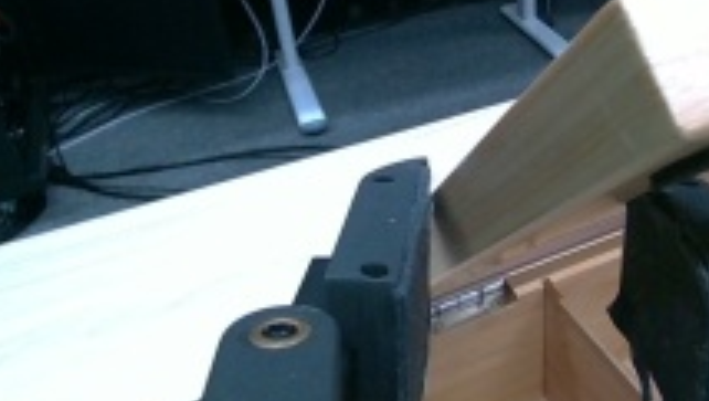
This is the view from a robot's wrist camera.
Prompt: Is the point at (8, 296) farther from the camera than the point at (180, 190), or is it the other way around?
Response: The point at (180, 190).

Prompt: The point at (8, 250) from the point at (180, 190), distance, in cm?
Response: 127.4 centimeters.

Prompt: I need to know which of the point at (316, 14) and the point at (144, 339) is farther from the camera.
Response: The point at (316, 14).

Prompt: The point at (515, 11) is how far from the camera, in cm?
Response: 231.7 centimeters.

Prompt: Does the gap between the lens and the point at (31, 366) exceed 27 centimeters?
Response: Yes.

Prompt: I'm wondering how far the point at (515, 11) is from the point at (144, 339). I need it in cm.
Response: 214.3 centimeters.

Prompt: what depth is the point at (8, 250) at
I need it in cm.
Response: 48.1 centimeters.

